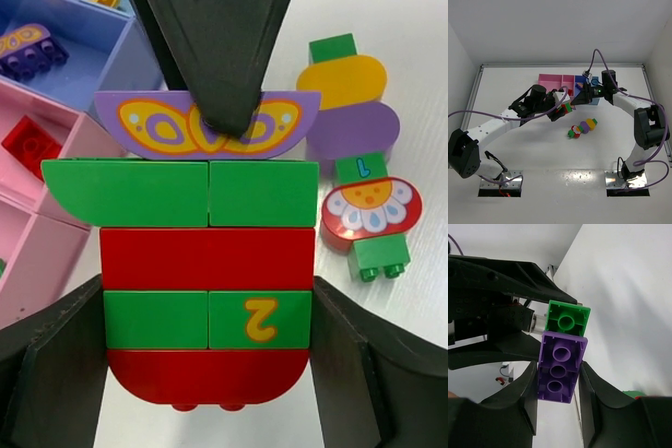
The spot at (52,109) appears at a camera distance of 315 mm.
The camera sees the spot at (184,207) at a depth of 123 mm.
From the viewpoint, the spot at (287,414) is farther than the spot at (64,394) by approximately 201 mm.
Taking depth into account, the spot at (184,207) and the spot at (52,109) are 236 mm apart.
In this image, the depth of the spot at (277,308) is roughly 129 mm.
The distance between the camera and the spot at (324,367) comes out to 117 mm.
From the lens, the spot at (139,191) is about 122 mm away.
